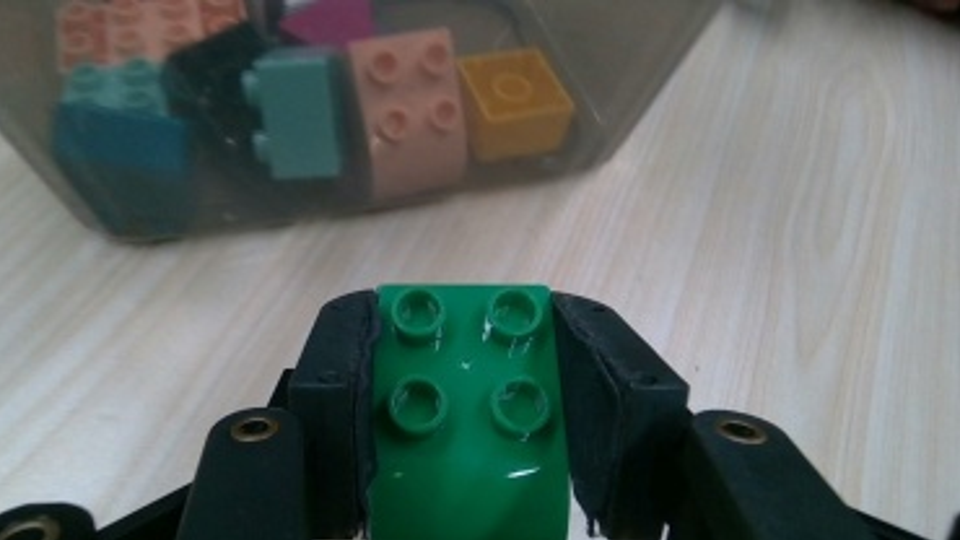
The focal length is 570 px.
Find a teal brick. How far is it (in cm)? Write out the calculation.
Location: (291, 84)
Opposite edges: (262, 118), (342, 109)
Size in the image = sqrt((342 - 262)^2 + (118 - 109)^2) = 81 px
Physical size: about 2.1 cm
Distance from the camera = focal length * physical size / size in the image = 570 * 2.1 / 81 = 14.8 cm
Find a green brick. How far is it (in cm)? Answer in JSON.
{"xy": [470, 481], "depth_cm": 8.7}
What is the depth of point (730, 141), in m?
0.23
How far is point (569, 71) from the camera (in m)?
0.16
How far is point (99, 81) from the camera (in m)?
0.13
